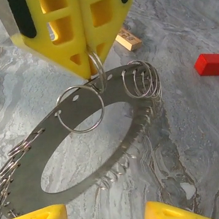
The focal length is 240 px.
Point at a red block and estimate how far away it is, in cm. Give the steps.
Pixel: (214, 64)
Edges: (214, 53), (214, 75)
Size in the image = 75 - 53 = 22 px
Real size ~ 4.0 cm
Depth = focal length * real size / size in the image = 240 * 4.0 / 22 = 43.6 cm
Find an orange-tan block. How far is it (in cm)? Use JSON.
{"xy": [129, 39], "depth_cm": 47.0}
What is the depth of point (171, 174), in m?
0.305
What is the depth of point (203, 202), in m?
0.286
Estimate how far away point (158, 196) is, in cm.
28.4
